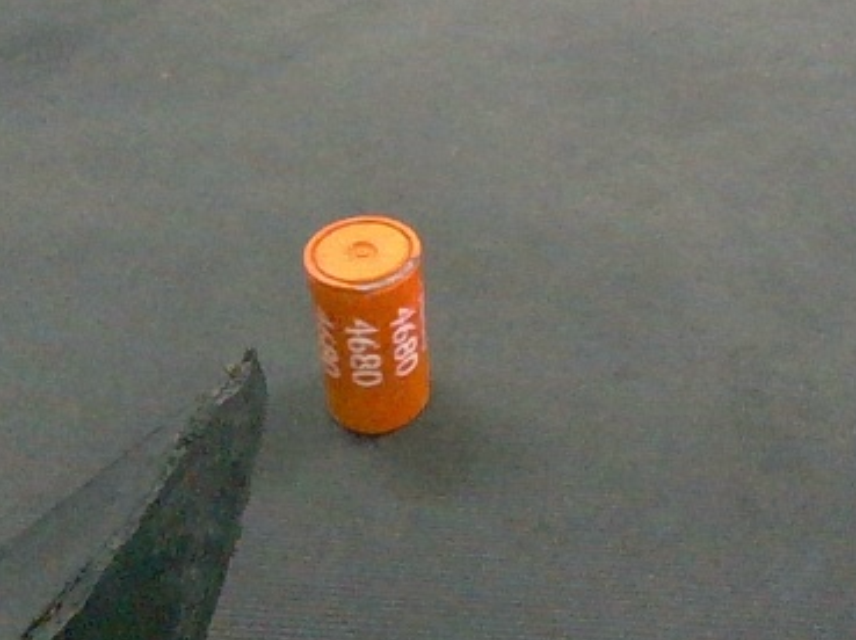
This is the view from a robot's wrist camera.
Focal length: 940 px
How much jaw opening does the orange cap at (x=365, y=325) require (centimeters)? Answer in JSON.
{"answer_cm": 4.3}
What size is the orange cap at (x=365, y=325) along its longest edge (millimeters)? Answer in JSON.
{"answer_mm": 92}
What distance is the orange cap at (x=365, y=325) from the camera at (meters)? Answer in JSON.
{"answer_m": 0.357}
